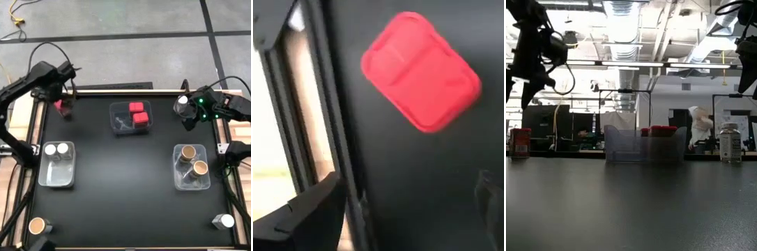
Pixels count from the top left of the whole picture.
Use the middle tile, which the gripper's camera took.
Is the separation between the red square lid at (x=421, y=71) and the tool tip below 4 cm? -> No.
